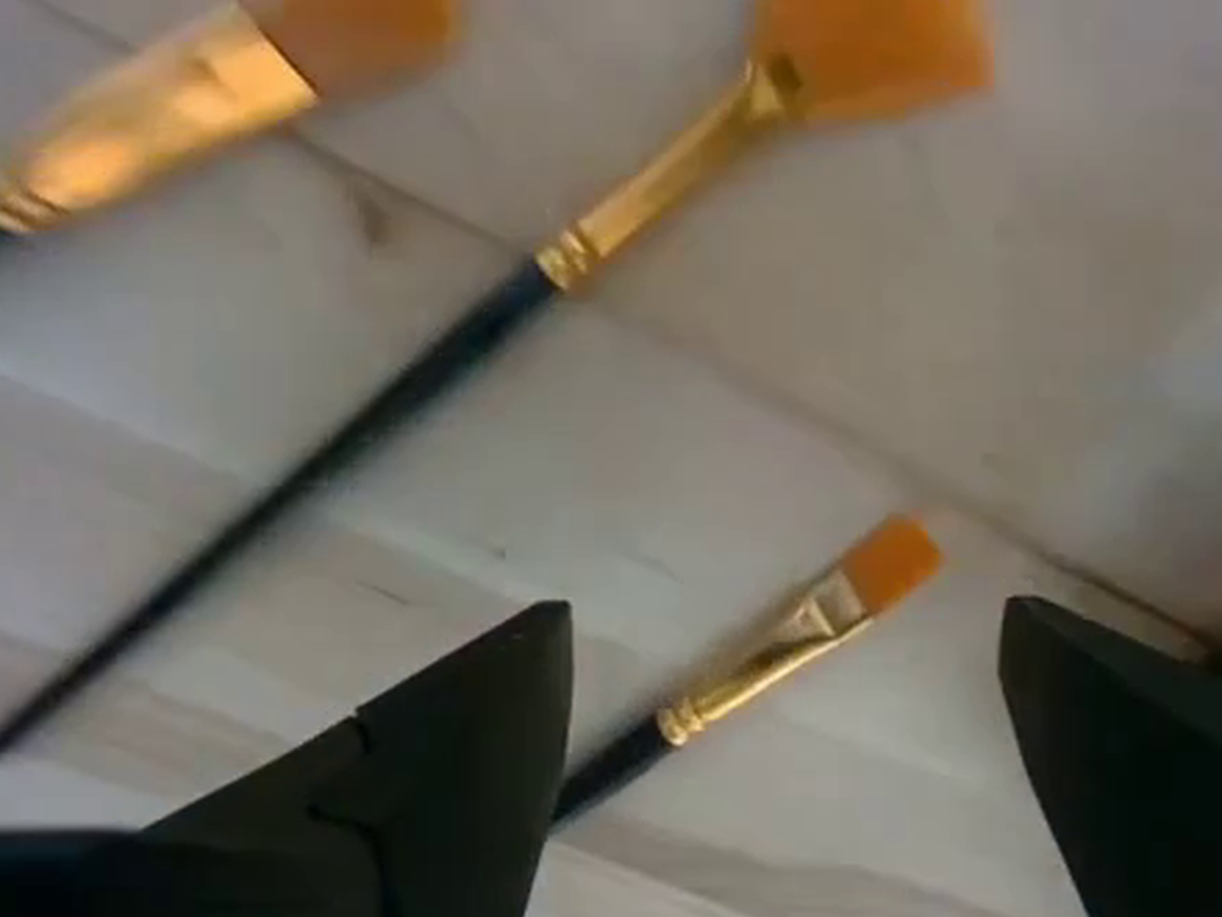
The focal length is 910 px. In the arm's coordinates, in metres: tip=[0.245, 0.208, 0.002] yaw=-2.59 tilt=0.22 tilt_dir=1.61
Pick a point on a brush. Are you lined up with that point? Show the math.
Brush: pixel (784, 651)
Going straight down, the gripper lands at: (813, 585)
Offset right in the picture: about -0.003 m
Offset up in the picture: about -0.010 m
Picture right, in the arm's axes = (cos(yaw), sin(yaw)) = (cos(-2.59), sin(-2.59)) = (-0.852, -0.524)
Picture up, in the arm's axes = (-sin(yaw), cos(yaw)) = (0.524, -0.852)
Move = offset right * picture right + offset up * picture up = -0.003 * (-0.852, -0.524) + (-0.010) * (0.524, -0.852) = (-0.003, 0.010) m
Target = tip + move = (0.245, 0.208) + (-0.003, 0.010) = (0.242, 0.218) m
Length of the move = sqrt((-0.003)^2 + 0.010^2) = 0.010 m
Lined up (within 0.02 m)? 0.010 < 0.02, so yes
